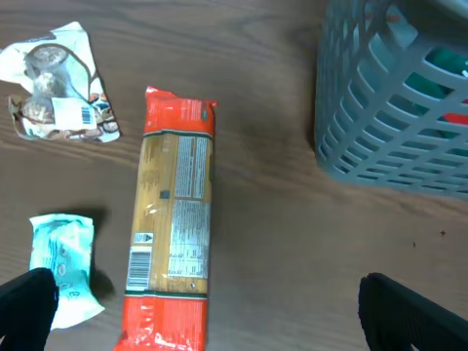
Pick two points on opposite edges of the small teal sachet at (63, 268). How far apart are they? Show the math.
Real size ~ 11.5 cm
Opposite edges: (57, 214), (71, 326)
Size in the image = sqrt((71 - 57)**2 + (326 - 214)**2) = 113 px
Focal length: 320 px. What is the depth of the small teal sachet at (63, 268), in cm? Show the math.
Depth = focal length * real size / size in the image = 320 * 11.5 / 113 = 32.6 cm
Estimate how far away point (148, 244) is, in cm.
33.3
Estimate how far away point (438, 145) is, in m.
0.237
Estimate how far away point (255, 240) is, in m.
0.365
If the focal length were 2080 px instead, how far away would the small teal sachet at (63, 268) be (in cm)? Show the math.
Depth = focal length * real size / size in the image = 2080 * 11.5 / 113 = 211.7 cm
